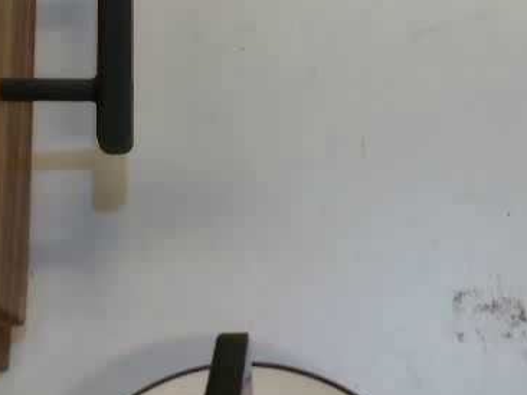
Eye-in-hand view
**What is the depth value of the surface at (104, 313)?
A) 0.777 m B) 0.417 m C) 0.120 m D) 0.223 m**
B

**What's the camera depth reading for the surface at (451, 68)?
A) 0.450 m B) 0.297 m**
A

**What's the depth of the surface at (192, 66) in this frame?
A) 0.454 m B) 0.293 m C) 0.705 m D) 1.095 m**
A

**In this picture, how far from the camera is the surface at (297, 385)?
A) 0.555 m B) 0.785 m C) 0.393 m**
C

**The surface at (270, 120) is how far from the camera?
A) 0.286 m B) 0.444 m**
B

